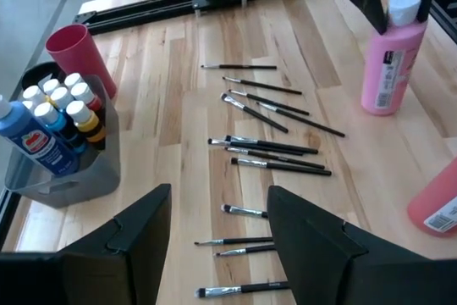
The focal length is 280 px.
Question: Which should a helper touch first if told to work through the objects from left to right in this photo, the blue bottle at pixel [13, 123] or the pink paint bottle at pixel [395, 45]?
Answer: The blue bottle.

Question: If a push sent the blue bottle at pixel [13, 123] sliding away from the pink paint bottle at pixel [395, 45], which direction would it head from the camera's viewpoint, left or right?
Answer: Left.

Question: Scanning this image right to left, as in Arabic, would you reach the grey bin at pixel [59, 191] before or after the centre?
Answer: After.

